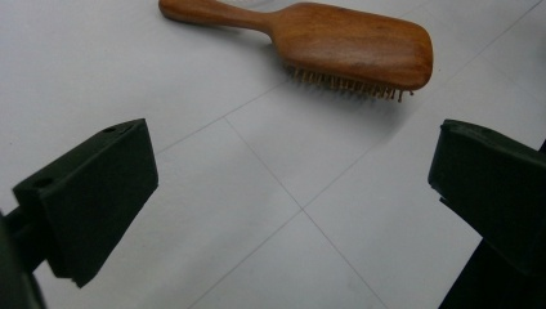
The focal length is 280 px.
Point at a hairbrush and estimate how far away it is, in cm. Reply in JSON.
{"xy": [357, 52], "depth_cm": 21.5}
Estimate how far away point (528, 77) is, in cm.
32.9
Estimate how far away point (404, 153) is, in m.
0.24
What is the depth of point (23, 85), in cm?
19.5
